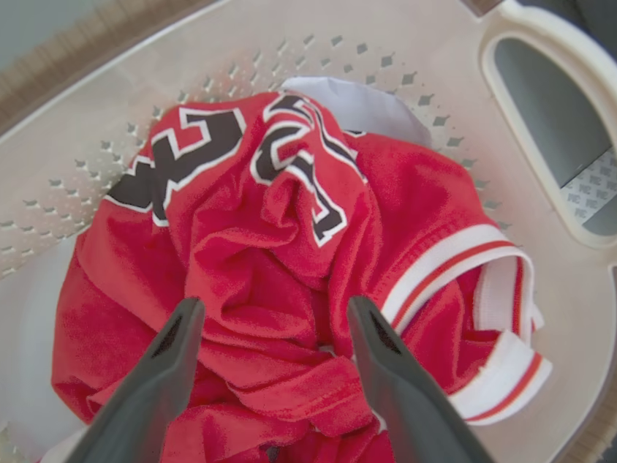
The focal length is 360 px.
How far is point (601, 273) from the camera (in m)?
0.144
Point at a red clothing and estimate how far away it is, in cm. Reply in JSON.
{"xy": [273, 214], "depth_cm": 13.4}
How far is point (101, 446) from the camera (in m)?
0.063
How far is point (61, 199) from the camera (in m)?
0.169
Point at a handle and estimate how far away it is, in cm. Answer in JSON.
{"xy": [529, 24], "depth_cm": 11.4}
